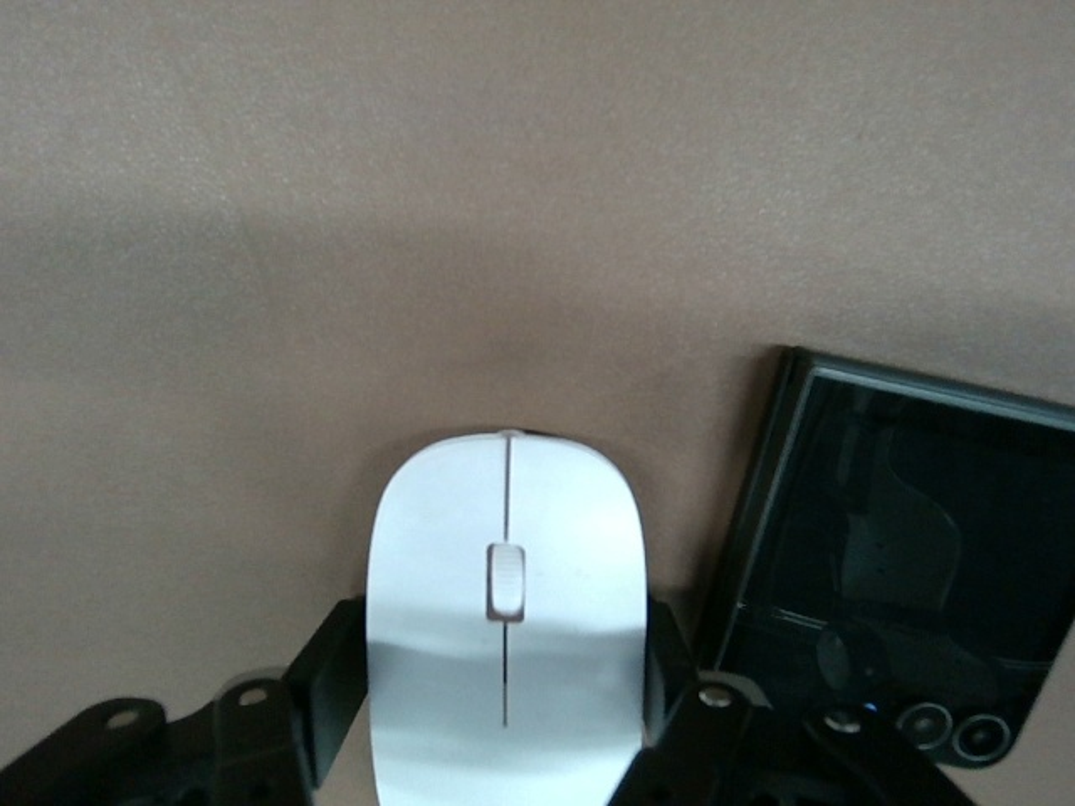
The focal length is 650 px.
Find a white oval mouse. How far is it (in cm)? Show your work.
Position in the image: (506, 583)
Endpoints: (367, 618), (645, 618)
Apparent span = 645 - 367 = 278 px
Physical span ≈ 5.6 cm
Depth = focal length * physical span / apparent span = 650 * 5.6 / 278 = 13.1 cm
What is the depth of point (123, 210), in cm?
12.9
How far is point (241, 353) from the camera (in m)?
0.135
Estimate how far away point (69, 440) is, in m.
0.139
